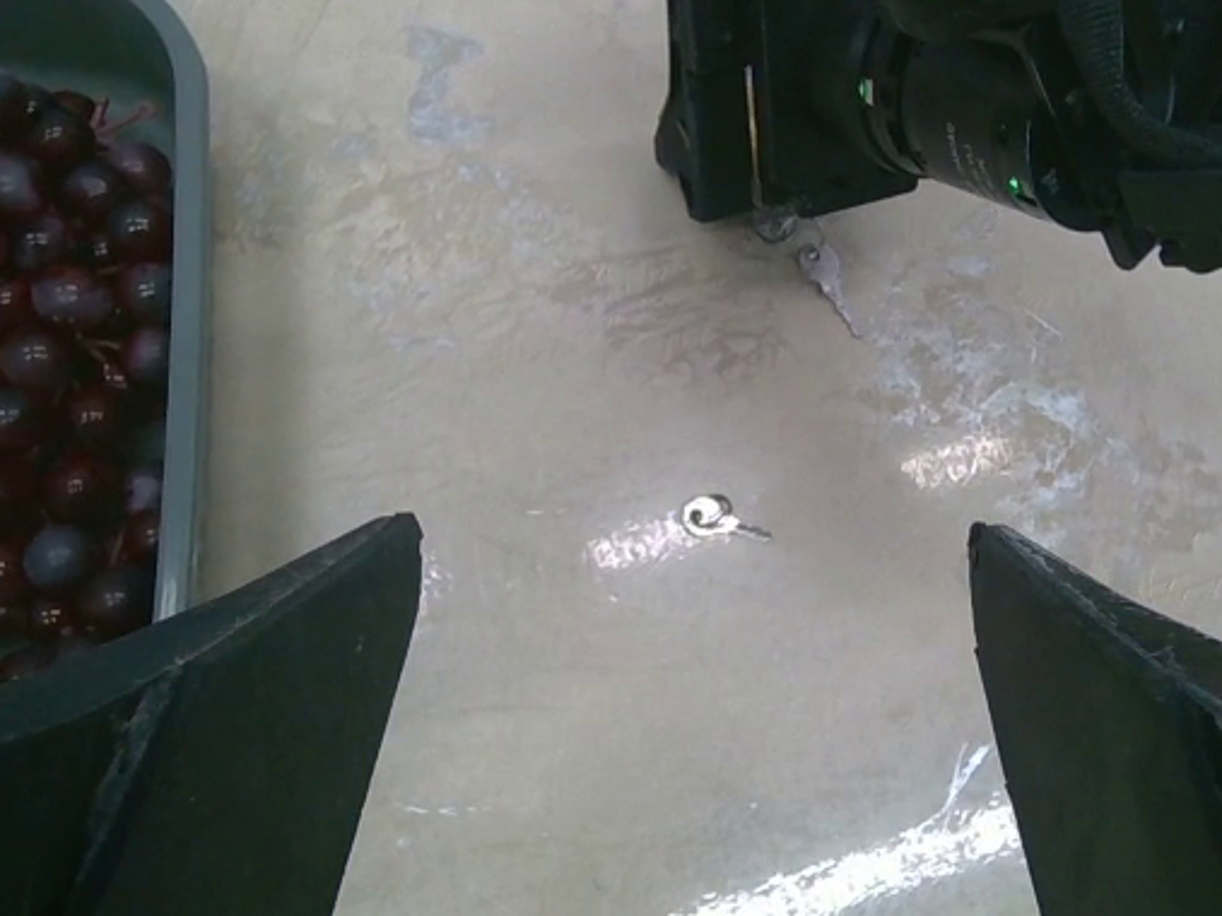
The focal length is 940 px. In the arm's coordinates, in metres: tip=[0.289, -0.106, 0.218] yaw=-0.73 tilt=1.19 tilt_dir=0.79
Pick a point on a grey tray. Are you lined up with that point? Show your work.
Grey tray: pixel (44, 13)
Spot straight below the gripper: (636, 639)
Offset right in the picture ~ -0.215 m
Offset up in the picture ~ 0.203 m
Picture right, in the arm's axes = (cos(yaw), sin(yaw)) = (cos(-0.73), sin(-0.73)) = (0.745, -0.667)
Picture up, in the arm's axes = (-sin(yaw), cos(yaw)) = (0.667, 0.745)
Move = offset right * picture right + offset up * picture up = -0.215 * (0.745, -0.667) + 0.203 * (0.667, 0.745) = (-0.025, 0.295) m
Goal = tip + move = (0.289, -0.106) + (-0.025, 0.295) = (0.264, 0.189) m
Length of the move = sqrt((-0.025)**2 + 0.295**2) = 0.296 m
Lined up (within 0.02 m)? 0.296 >= 0.02, so no
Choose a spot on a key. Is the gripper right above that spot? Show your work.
Key: pixel (820, 266)
Spot straight below the gripper: (636, 639)
Offset right in the picture ~ 0.071 m
Offset up in the picture ~ 0.153 m
Picture right, in the arm's axes = (cos(yaw), sin(yaw)) = (cos(-0.73), sin(-0.73)) = (0.745, -0.667)
Picture up, in the arm's axes = (-sin(yaw), cos(yaw)) = (0.667, 0.745)
Move = offset right * picture right + offset up * picture up = 0.071 * (0.745, -0.667) + 0.153 * (0.667, 0.745) = (0.155, 0.067) m
Goal = tip + move = (0.289, -0.106) + (0.155, 0.067) = (0.444, -0.039) m
Length of the move = sqrt(0.155**2 + 0.067**2) = 0.169 m
Lined up (within 0.02 m)? 0.169 >= 0.02, so no
